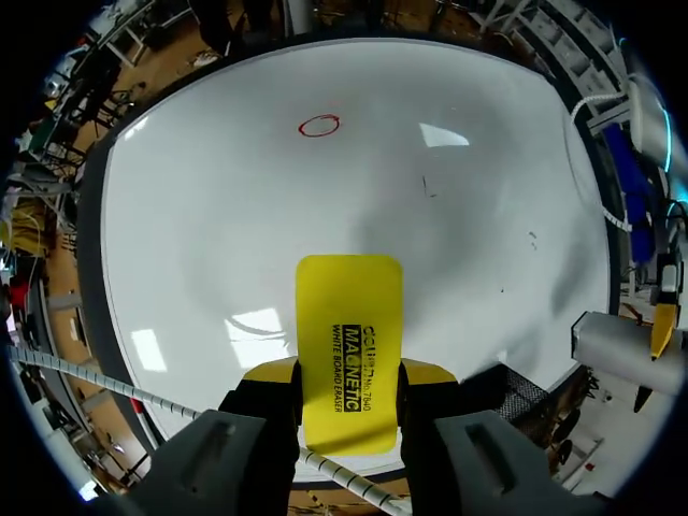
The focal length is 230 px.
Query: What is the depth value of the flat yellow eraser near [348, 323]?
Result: Looks like 4 inches.
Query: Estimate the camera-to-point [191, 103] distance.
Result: Point [191, 103] sits about 7 inches away.
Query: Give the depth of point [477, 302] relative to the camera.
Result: Depth: 8 inches.
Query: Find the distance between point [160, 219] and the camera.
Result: Roughly 8 inches.
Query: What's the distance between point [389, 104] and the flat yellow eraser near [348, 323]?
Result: It comes to 9 inches.
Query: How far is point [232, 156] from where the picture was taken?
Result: About 8 inches from the camera.
